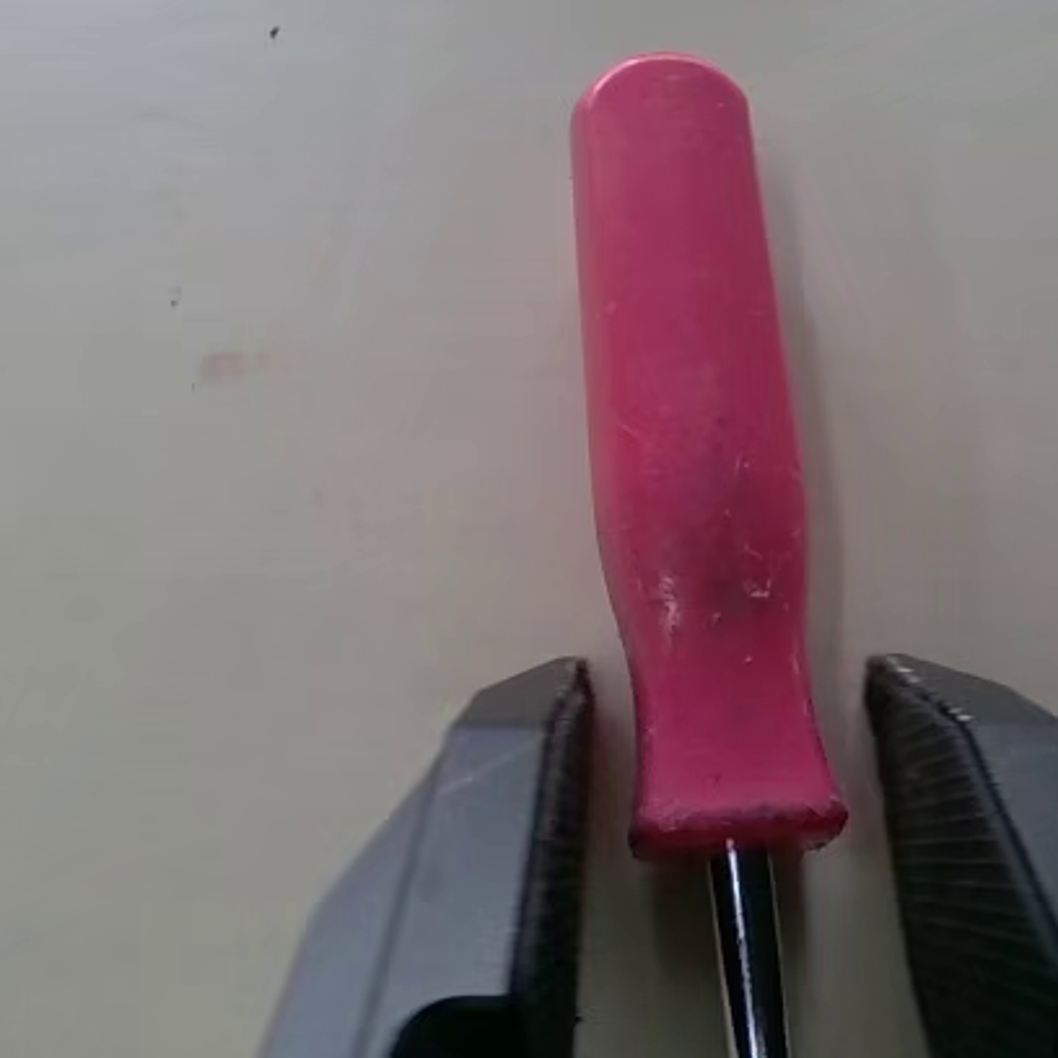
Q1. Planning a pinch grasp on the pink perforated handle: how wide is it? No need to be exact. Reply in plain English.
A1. It's about 2 cm across.

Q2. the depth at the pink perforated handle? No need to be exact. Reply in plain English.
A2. Close to 9 cm.

